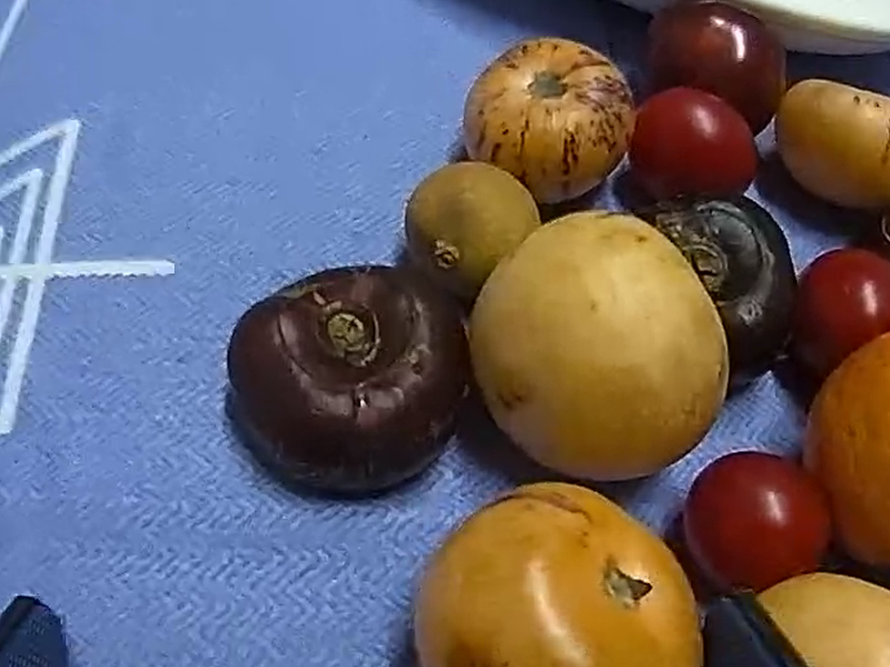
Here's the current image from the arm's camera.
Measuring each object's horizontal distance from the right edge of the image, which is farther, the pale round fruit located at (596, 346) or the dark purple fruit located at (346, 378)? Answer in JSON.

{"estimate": "the dark purple fruit"}

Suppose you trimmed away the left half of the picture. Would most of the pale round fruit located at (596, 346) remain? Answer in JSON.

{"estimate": "yes"}

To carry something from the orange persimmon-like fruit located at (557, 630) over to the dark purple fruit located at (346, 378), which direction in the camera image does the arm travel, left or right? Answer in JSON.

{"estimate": "left"}

